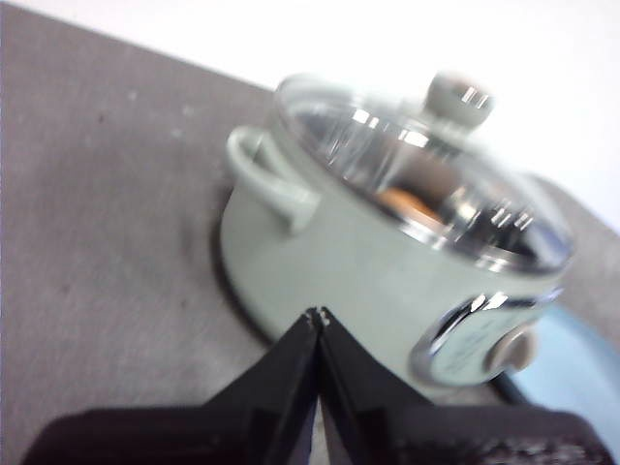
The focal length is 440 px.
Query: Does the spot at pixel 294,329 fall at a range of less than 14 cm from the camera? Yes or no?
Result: Yes.
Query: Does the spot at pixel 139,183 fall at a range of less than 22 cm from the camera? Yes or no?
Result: No.
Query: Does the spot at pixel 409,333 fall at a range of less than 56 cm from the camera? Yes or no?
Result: Yes.
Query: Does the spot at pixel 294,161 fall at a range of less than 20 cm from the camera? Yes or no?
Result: No.
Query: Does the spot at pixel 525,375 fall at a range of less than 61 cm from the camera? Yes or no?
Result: Yes.
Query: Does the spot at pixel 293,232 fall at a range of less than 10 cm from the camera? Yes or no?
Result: No.
